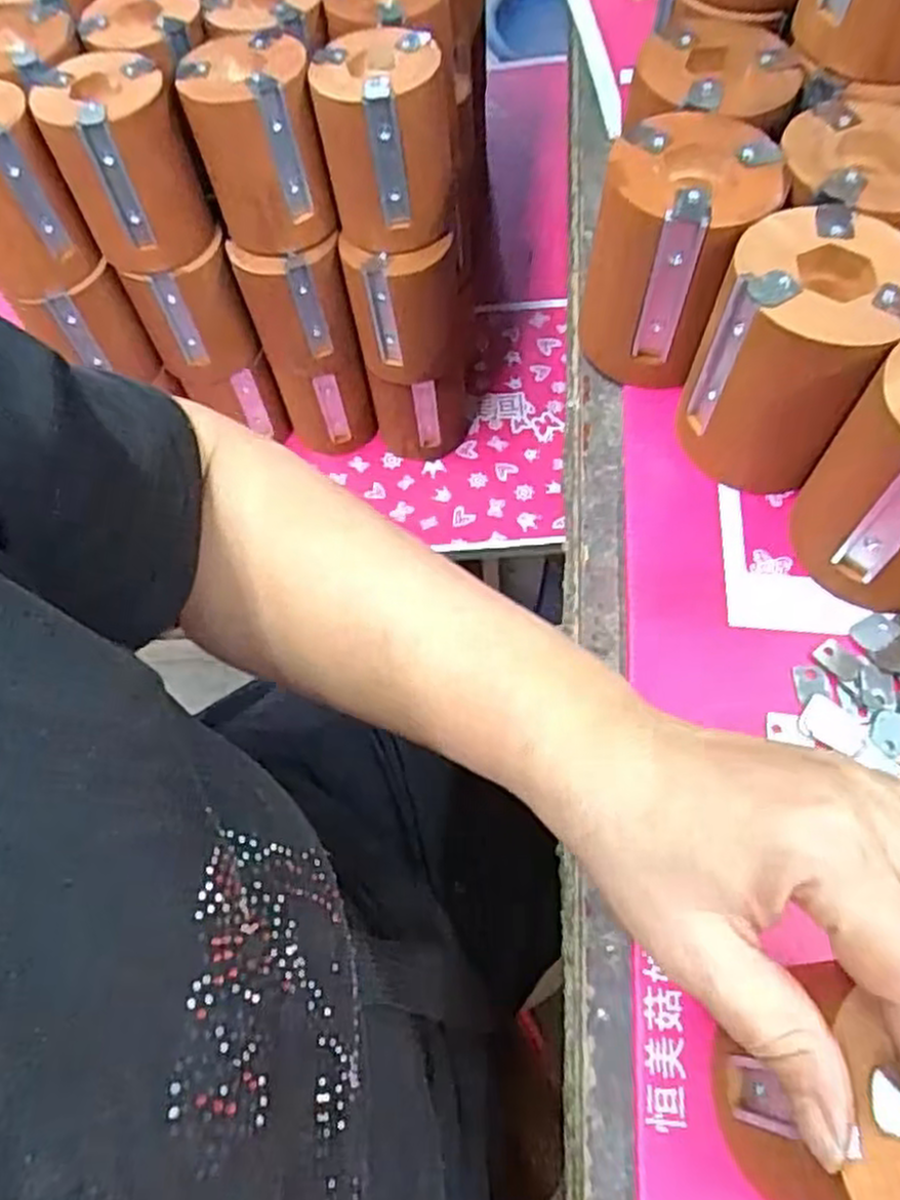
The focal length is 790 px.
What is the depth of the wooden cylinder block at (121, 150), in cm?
51.0
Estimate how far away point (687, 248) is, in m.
0.36
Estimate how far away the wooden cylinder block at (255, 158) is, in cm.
51.8
